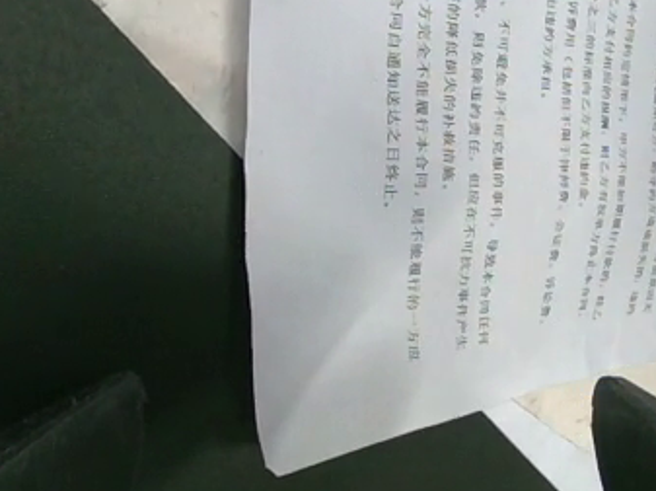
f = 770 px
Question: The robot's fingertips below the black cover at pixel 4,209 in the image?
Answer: yes

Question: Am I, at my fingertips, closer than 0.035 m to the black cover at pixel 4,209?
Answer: no

